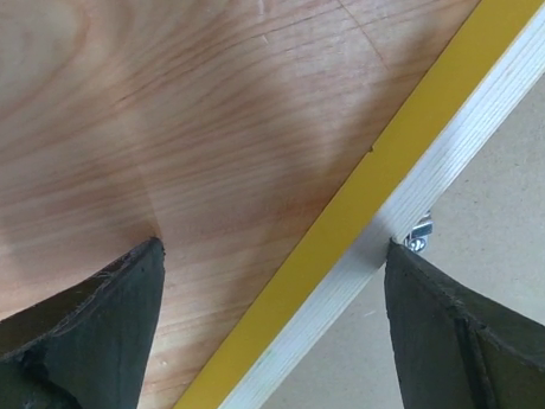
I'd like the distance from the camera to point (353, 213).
About 14.7 cm.
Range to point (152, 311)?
About 13.6 cm.
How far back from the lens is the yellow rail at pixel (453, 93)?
About 13.0 cm.
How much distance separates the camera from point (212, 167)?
About 14.2 cm.
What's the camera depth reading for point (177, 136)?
About 13.4 cm.
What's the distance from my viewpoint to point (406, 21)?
About 13.1 cm.
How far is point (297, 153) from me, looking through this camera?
About 14.6 cm.
